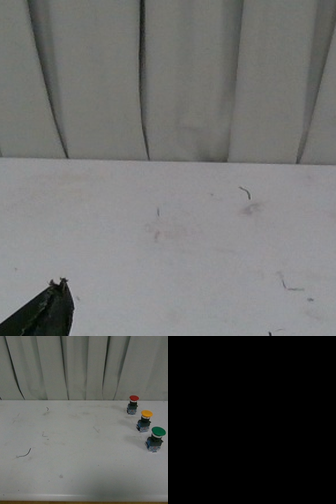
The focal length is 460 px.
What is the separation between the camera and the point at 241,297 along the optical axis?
450 millimetres

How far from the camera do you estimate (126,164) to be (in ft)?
2.297

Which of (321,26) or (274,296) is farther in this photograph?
(321,26)

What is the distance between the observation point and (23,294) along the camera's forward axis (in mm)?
463

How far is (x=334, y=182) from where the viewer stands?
0.647 metres

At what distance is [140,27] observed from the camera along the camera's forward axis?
0.594 m

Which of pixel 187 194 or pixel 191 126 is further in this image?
pixel 191 126

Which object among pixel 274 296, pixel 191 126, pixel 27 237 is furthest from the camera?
pixel 191 126

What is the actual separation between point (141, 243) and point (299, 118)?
0.944 ft

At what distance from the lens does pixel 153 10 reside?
576mm

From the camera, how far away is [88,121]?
67.3cm

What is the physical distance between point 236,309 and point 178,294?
0.060 meters

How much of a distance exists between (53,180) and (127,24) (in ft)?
0.774

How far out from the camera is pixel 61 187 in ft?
2.104

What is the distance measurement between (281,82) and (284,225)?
192 millimetres

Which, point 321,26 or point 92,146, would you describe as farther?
point 92,146

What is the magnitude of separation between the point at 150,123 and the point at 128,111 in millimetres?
36

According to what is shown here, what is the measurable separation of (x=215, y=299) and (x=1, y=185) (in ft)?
1.166

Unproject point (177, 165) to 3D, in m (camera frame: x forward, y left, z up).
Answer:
(0.696, -0.015, 0.003)

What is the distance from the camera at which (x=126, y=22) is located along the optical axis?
58.5 cm

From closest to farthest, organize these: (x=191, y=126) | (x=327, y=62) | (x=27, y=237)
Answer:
(x=27, y=237) < (x=327, y=62) < (x=191, y=126)

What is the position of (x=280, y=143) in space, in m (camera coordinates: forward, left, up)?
(0.669, -0.165, 0.035)

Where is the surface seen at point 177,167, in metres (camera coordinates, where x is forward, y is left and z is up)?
(0.692, -0.015, 0.001)
